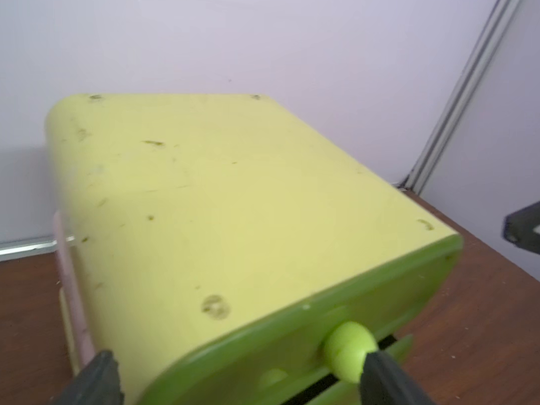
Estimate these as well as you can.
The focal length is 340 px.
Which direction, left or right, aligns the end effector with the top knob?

right

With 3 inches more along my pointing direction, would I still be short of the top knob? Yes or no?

no

